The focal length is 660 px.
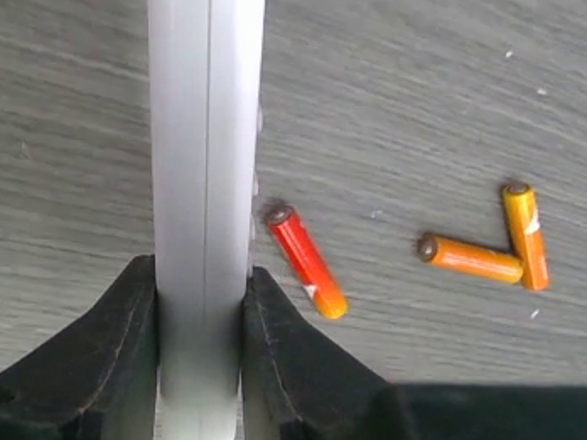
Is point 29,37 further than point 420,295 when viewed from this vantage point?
No

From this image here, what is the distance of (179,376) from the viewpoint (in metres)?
0.122

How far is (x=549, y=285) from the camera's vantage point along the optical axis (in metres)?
0.278

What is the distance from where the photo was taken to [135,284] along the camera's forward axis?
123 millimetres

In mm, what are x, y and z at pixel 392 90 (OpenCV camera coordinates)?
(31, -42, 219)

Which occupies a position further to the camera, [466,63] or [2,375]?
[466,63]

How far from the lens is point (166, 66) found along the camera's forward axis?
94 mm

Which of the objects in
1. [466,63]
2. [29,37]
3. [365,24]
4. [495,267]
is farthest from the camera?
[495,267]

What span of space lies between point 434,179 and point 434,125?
19 millimetres

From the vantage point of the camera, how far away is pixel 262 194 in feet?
0.689

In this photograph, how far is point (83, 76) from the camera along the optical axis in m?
0.175

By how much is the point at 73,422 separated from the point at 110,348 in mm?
31

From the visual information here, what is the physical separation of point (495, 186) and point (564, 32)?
2.30 inches

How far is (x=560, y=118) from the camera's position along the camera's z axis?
254mm

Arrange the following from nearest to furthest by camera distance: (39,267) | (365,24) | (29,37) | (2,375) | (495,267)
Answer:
(2,375) → (29,37) → (39,267) → (365,24) → (495,267)

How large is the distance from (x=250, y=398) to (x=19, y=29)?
112 mm

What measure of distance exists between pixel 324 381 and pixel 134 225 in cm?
12.4

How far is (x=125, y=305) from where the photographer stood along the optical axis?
11.1cm

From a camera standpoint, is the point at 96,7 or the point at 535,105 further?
the point at 535,105

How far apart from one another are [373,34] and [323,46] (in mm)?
18

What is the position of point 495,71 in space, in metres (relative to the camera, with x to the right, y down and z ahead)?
(0.068, -0.051, 0.234)

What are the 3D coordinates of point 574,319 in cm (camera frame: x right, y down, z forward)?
(11.6, 4.1, 29.1)

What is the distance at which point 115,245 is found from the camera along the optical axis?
0.194 meters
